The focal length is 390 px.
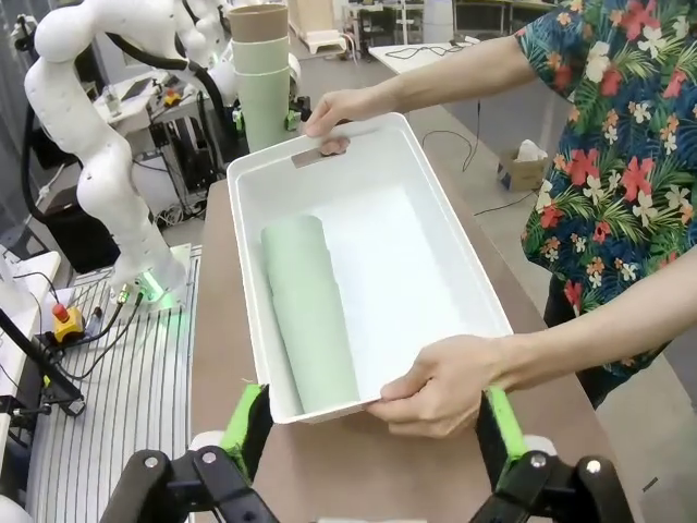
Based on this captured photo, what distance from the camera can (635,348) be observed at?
32.4 cm

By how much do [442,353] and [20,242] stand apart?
2.78 metres

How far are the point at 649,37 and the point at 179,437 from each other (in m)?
1.02

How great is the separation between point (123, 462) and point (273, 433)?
0.38m

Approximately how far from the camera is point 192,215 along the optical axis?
248.3 centimetres

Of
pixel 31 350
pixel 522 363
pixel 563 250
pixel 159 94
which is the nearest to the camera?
pixel 522 363

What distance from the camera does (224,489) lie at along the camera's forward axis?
83mm

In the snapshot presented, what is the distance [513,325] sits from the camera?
62.1 cm

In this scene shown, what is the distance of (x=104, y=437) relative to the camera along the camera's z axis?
67.1 centimetres

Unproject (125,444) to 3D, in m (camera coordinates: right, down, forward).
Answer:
(-0.457, 0.348, 0.662)

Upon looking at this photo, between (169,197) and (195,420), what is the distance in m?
2.19

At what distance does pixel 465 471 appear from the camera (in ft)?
1.52

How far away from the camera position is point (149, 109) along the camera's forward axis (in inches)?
80.49

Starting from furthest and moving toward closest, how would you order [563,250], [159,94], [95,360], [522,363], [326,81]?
[326,81] > [159,94] > [95,360] > [563,250] > [522,363]

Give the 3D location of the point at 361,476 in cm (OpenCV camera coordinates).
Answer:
(1.6, 27.1, 47.8)

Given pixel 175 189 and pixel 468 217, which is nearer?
pixel 468 217

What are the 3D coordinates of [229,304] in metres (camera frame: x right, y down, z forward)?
(-0.226, 0.057, 0.718)

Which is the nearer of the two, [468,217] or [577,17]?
[577,17]

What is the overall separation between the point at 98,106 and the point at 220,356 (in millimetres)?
2535

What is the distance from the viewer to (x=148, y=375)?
2.552 ft

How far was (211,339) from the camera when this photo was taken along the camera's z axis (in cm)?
66.2

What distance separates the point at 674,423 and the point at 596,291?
1.30 m

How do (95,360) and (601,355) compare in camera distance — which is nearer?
(601,355)
